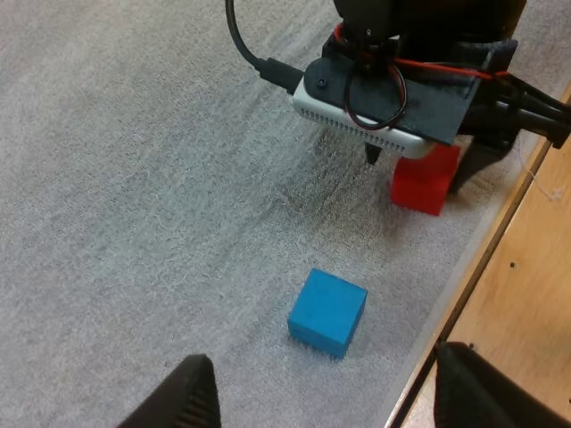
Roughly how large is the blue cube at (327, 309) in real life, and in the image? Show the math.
Physical span ~ 4.9 cm
Endpoints: (312, 345), (341, 279)
Span in the image = sqrt((341 - 312)**2 + (345 - 279)**2) = 72 px
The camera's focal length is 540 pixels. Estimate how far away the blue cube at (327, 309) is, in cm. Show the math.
Depth = focal length * physical span / span in the image = 540 * 4.9 / 72 = 36.8 cm
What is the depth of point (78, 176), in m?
0.451
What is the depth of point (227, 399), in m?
0.364
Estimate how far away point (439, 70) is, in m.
0.276
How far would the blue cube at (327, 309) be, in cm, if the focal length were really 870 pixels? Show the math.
Depth = focal length * physical span / span in the image = 870 * 4.9 / 72 = 59.2 cm
